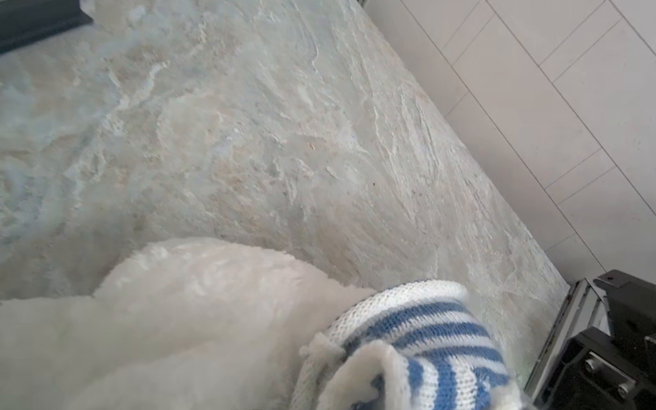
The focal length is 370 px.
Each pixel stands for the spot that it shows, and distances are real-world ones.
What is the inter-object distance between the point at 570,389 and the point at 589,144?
579mm

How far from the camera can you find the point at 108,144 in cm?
38.4

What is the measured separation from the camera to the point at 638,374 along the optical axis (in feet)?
0.484

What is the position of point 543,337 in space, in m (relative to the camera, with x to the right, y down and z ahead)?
(0.331, 0.191, 0.521)

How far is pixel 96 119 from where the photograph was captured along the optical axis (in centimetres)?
39.2

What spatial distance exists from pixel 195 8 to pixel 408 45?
1.439 feet

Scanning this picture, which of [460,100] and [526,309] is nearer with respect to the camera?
[526,309]

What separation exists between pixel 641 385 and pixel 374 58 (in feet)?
2.120

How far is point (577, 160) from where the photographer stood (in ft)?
2.034

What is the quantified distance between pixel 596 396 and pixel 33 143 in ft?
1.435

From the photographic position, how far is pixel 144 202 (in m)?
0.369

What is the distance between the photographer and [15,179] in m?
0.336

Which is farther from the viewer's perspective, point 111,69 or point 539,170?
point 539,170

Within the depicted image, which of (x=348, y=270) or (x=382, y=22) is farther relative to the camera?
(x=382, y=22)

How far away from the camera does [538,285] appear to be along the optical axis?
0.580 metres

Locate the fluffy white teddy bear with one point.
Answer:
(134,351)

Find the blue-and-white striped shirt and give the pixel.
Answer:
[429, 362]

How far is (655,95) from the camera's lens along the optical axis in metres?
0.516

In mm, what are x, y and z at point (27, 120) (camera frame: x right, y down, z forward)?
(-246, -67, 364)
